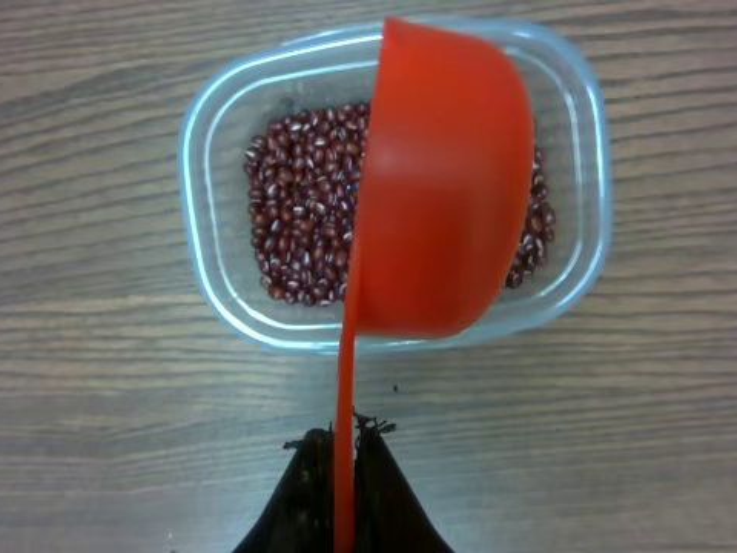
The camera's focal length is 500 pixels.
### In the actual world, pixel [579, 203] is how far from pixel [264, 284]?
5.2 inches.

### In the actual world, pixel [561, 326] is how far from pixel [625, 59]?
5.4 inches.

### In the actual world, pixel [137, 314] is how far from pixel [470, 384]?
7.2 inches.

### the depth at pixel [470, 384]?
10.5 inches.

